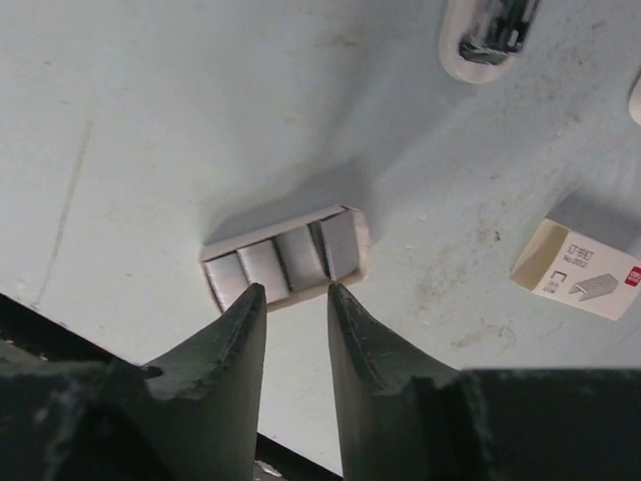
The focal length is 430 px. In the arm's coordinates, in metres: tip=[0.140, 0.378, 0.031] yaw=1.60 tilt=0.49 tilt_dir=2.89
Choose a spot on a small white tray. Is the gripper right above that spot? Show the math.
Small white tray: at (213, 250)
Where the gripper would land: (290, 275)
Gap right in the image ≈ -0.028 m
Gap up in the image ≈ 0.009 m
Image right, in the arm's axes = (cos(yaw), sin(yaw)) = (cos(1.60), sin(1.60)) = (-0.029, 1.000)
Image up, in the arm's axes = (-sin(yaw), cos(yaw)) = (-1.000, -0.029)
Move = gap right × image right + gap up × image up = -0.028 × (-0.029, 1.000) + 0.009 × (-1.000, -0.029) = (-0.008, -0.028) m
New position = tip + move = (0.140, 0.378) + (-0.008, -0.028) = (0.132, 0.350) m
Distance to move = √((-0.008)² + (-0.028)²) = 0.029 m
Lined up (within 0.02 m)? 0.029 ≥ 0.02, so no
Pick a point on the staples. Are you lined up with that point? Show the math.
Staples: at (284, 259)
Where the gripper would land: (290, 275)
Gap right in the image ≈ -0.002 m
Gap up in the image ≈ 0.006 m
Image right, in the arm's axes = (cos(yaw), sin(yaw)) = (cos(1.60), sin(1.60)) = (-0.029, 1.000)
Image up, in the arm's axes = (-sin(yaw), cos(yaw)) = (-1.000, -0.029)
Move = gap right × image right + gap up × image up = -0.002 × (-0.029, 1.000) + 0.006 × (-1.000, -0.029) = (-0.006, -0.002) m
New position = tip + move = (0.140, 0.378) + (-0.006, -0.002) = (0.134, 0.376) m
Distance to move = √((-0.006)² + (-0.002)²) = 0.006 m
Lined up (within 0.02 m)? 0.006 < 0.02, so yes
